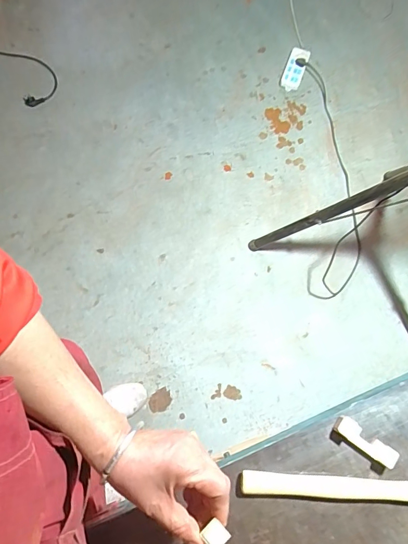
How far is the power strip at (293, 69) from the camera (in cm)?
161.3
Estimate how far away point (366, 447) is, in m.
0.503
